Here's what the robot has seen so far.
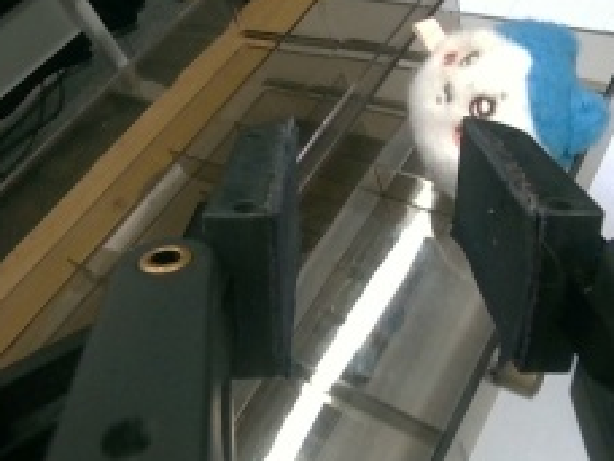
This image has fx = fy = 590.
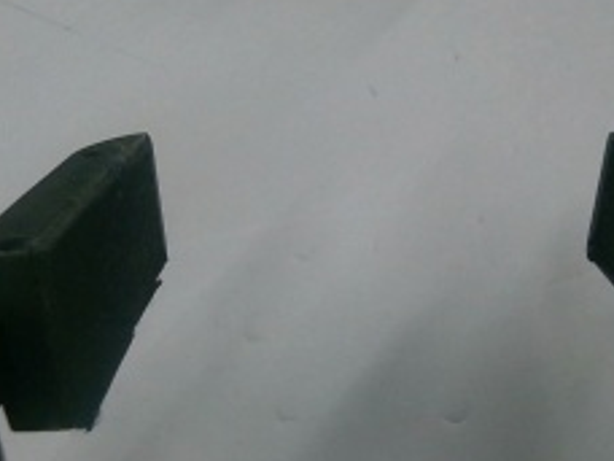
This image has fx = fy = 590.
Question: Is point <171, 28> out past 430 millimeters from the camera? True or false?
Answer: false

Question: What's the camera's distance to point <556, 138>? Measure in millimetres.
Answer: 146

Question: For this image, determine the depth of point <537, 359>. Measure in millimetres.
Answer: 118

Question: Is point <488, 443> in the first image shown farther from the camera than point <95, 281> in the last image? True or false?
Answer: true

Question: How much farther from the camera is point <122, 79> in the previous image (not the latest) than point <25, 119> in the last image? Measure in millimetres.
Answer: 46

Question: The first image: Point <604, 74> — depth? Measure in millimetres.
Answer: 190

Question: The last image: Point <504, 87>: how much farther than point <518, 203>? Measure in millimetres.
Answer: 22

